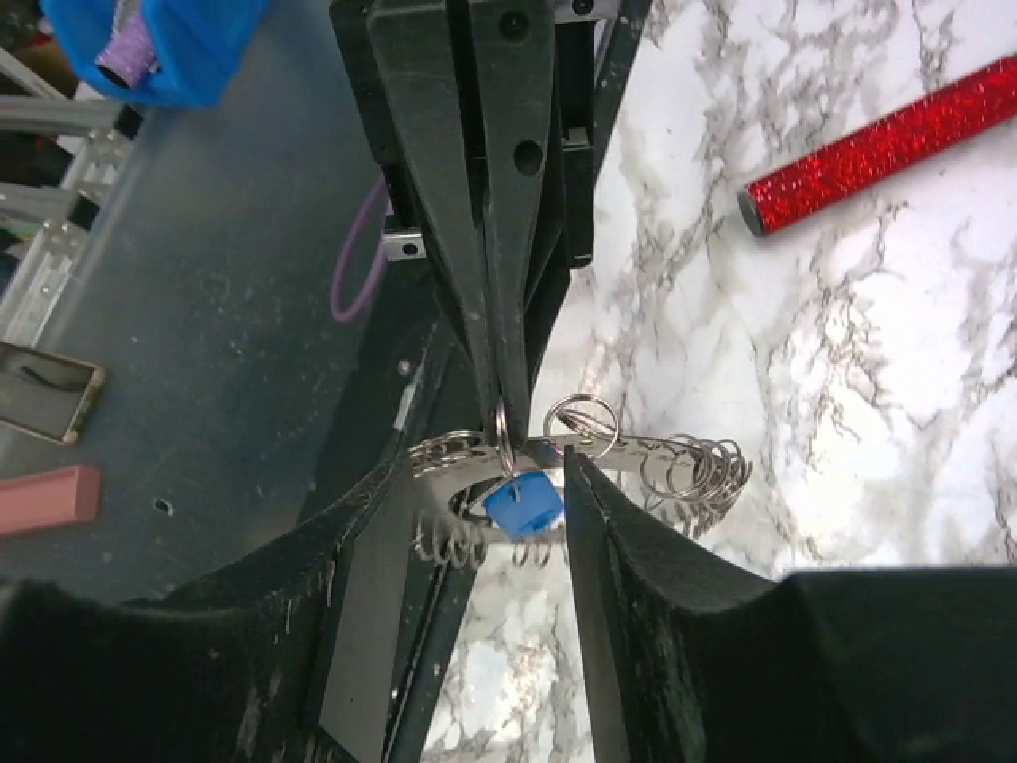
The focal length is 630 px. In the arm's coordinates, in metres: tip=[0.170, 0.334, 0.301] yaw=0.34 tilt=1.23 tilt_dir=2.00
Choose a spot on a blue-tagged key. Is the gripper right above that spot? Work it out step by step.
Blue-tagged key: at (525, 507)
Going straight down, the gripper lands at: (526, 493)
Gap right in the image ≈ -0.001 m
Gap up in the image ≈ -0.004 m
Image right, in the arm's axes = (cos(yaw), sin(yaw)) = (cos(0.34), sin(0.34)) = (0.943, 0.333)
Image up, in the arm's axes = (-sin(yaw), cos(yaw)) = (-0.333, 0.943)
Move = gap right * image right + gap up * image up = -0.001 * (0.943, 0.333) + (-0.004) * (-0.333, 0.943) = (0.000, -0.004) m
New position = tip + move = (0.170, 0.334) + (0.000, -0.004) = (0.170, 0.330) m
Distance to move = sqrt(0.000^2 + (-0.004)^2) = 0.004 m
Lined up (within 0.02 m)? 0.004 < 0.02, so yes
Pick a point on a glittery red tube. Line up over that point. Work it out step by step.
Glittery red tube: at (973, 104)
Going straight down, the gripper lands at: (526, 493)
Gap right in the image ≈ 0.251 m
Gap up in the image ≈ 0.268 m
Image right, in the arm's axes = (cos(yaw), sin(yaw)) = (cos(0.34), sin(0.34)) = (0.943, 0.333)
Image up, in the arm's axes = (-sin(yaw), cos(yaw)) = (-0.333, 0.943)
Move = gap right * image right + gap up * image up = 0.251 * (0.943, 0.333) + 0.268 * (-0.333, 0.943) = (0.147, 0.336) m
New position = tip + move = (0.170, 0.334) + (0.147, 0.336) = (0.317, 0.670) m
Distance to move = sqrt(0.147^2 + 0.336^2) = 0.367 m
Already lined up (within 0.02 m)? 0.367 >= 0.02, so no
